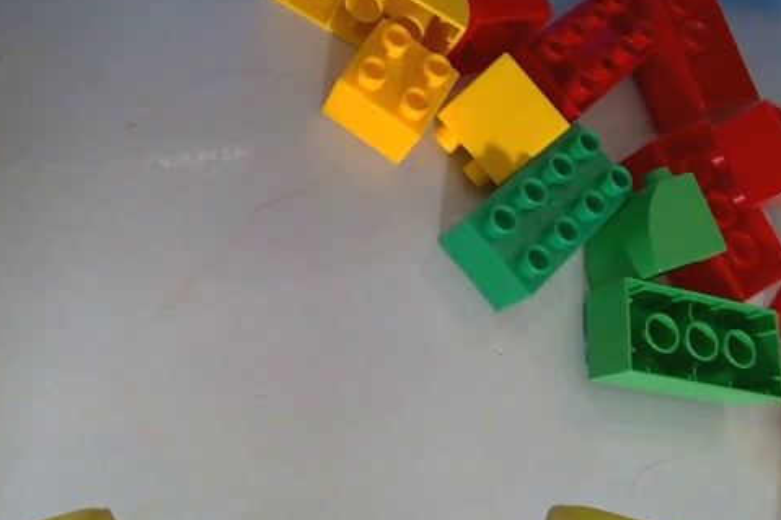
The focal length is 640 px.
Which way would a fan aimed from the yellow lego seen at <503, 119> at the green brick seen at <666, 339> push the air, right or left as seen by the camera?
Right
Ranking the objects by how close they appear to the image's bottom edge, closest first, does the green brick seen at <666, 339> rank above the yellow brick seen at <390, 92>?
Yes
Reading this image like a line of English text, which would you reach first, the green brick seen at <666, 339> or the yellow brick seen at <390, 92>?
The yellow brick
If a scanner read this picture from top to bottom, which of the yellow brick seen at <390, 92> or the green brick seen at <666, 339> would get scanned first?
The yellow brick
